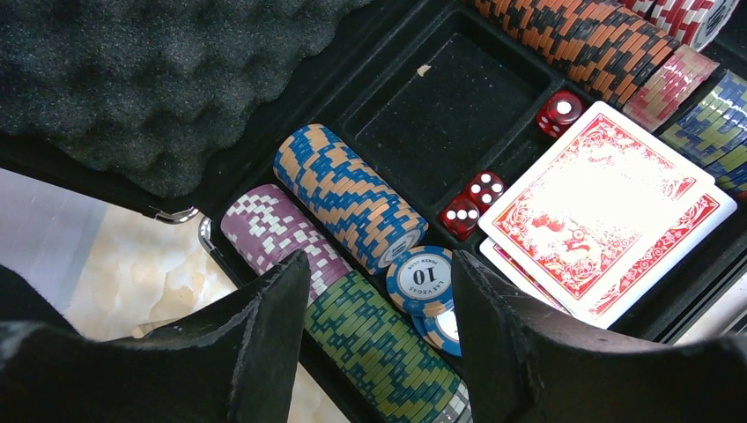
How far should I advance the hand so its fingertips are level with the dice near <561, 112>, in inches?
3.1
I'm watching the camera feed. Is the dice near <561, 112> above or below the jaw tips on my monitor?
above
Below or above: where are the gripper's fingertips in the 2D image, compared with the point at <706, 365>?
above
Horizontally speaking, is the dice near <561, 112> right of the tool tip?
yes
